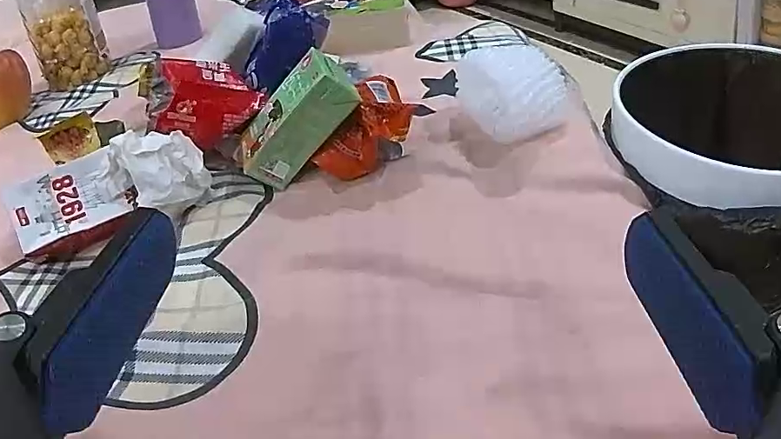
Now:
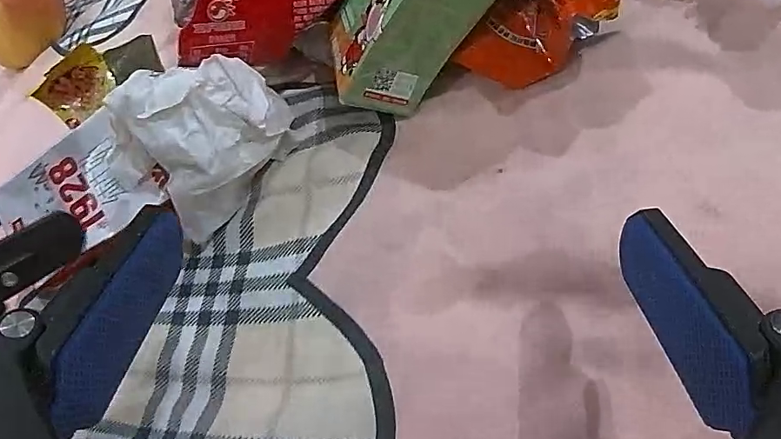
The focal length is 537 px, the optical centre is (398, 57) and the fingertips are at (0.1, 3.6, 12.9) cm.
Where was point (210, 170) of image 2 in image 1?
[166, 191]
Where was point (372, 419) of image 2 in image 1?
[245, 323]
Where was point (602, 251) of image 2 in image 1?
[383, 250]
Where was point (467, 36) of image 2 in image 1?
[320, 146]
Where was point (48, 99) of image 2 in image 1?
[47, 144]
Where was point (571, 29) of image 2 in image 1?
[379, 146]
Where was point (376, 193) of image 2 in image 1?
[257, 222]
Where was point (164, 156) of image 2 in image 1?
[141, 179]
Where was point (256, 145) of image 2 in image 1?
[192, 189]
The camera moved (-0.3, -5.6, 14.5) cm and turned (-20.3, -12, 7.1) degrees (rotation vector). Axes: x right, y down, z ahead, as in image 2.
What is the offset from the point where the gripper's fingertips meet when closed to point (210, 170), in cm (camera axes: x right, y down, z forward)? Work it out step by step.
Same point in image 1: (166, 191)
Lens distortion: too large to triangulate
Depth ≈ 17.6 cm
Right of the camera ≈ -6.6 cm
Down from the camera ≈ 4.0 cm
From the fingertips = (right, down, depth) - fingertips = (-6.6, 4.0, 17.6) - (0.1, 3.6, 12.9) = (-6.7, 0.4, 4.7) cm
Between the fingers? no
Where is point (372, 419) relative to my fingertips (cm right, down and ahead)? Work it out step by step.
Same point in image 1: (245, 323)
Lens distortion: noticeable, but triangulation still works here
With the camera's turn undone = (245, 323) rotated by (20.3, 12, -7.1) degrees = (390, 117)
Parallax in y = 117 - 419 = -302 px
Pixels from centre = 117 - 57 = 60 px
Depth = (focal length · move down - pixels from centre · move ahead) / parallax = (537 · (-5.6) - 60 · 14.5) / (-302) = (-3007.2 - 870) / (-302) = -3877.2 / (-302) = 12.8 cm
Right of the camera ≈ -0.7 cm
Down from the camera ≈ 10.4 cm
From the fingertips = (right, down, depth) - fingertips = (-0.7, 10.4, 12.8) - (0.1, 3.6, 12.9) = (-0.8, 6.8, -0.1) cm
Between the fingers? no
